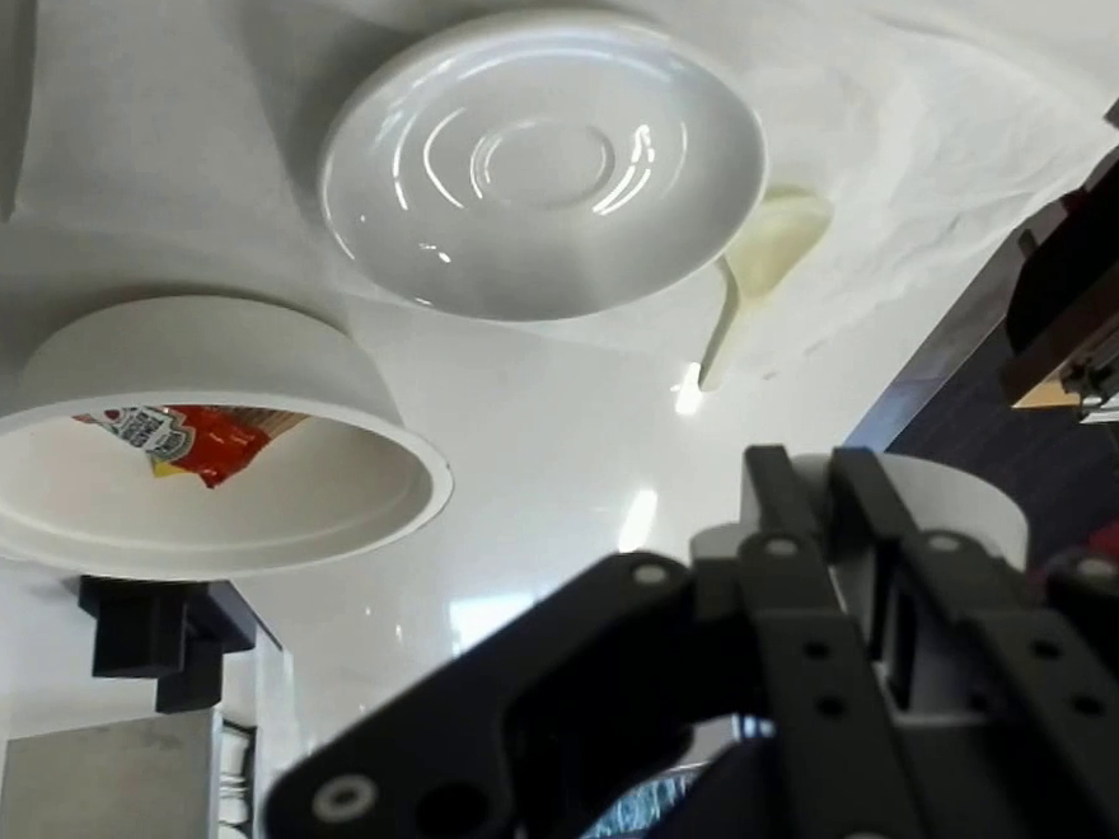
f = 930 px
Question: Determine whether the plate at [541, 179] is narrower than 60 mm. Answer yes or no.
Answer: no

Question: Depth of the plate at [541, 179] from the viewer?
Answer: about 258 mm

